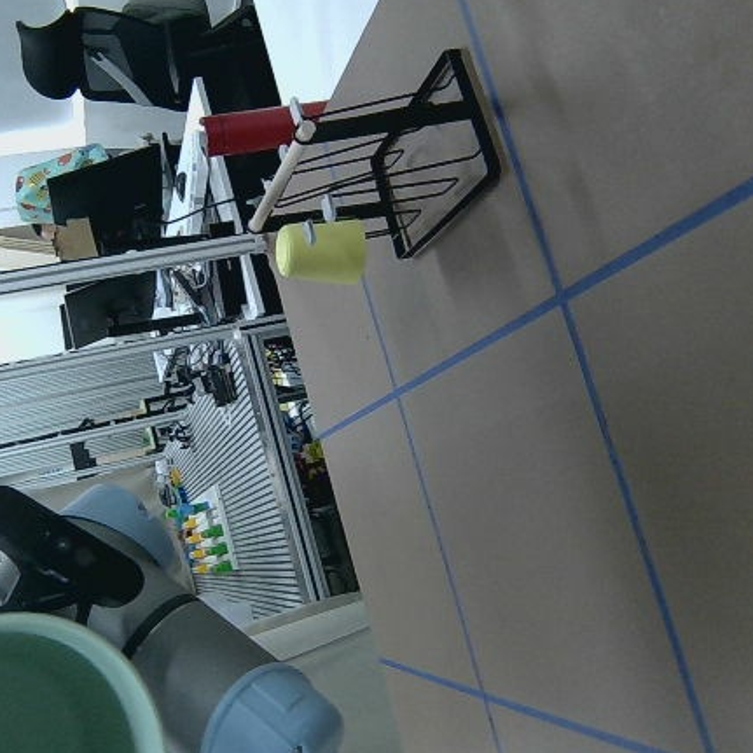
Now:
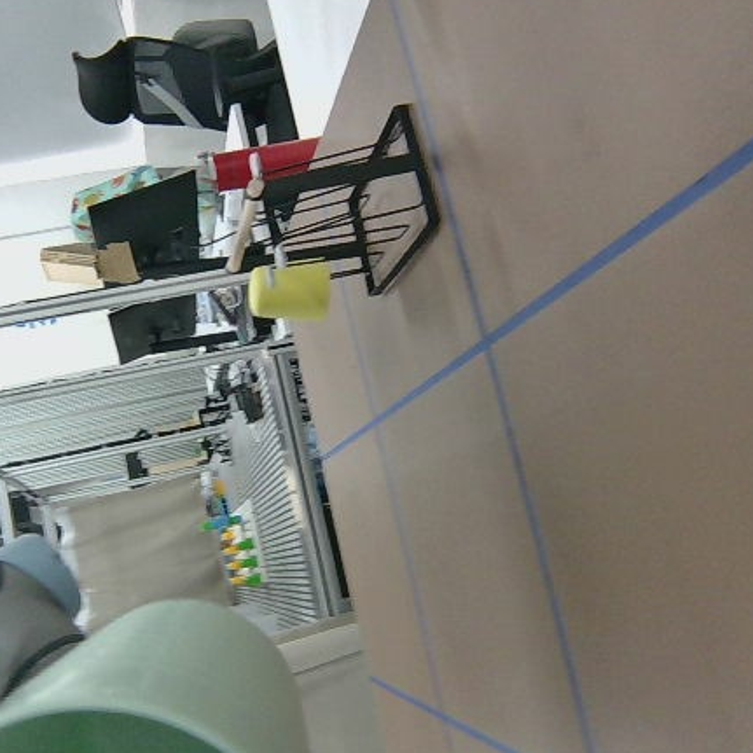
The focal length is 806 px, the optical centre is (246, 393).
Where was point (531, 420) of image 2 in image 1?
[623, 376]
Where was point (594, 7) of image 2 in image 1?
out of view
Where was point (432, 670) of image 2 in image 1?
[463, 646]
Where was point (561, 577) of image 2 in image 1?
[655, 541]
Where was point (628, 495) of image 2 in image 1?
out of view
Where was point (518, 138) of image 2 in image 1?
[622, 70]
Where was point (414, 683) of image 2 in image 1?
[438, 662]
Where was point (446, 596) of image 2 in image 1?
[487, 569]
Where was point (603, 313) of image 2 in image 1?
[737, 253]
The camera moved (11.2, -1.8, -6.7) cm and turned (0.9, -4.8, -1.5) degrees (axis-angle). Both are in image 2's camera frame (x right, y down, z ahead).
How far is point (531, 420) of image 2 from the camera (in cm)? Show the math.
Same point in image 1: (623, 376)
Lens distortion: small
Corrected for the turn = (623, 376) rotated by (-0.9, 4.8, 1.5) degrees = (709, 399)
Disparity in x = 709 - 531 = 178 px
Pixels from centre = 709 - 246 = 463 px
Depth = (focal length × move right - pixels from centre × move ahead) / disparity = (806 × 11.2 - 463 × (-6.7)) / 178 = (9027.2 - (-3102.1)) / 178 = 12129.3 / 178 = 68.1 cm
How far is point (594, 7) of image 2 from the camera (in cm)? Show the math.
Same point in image 1: out of view, so can't triangulate
Estimated depth ≈ 49.6 cm
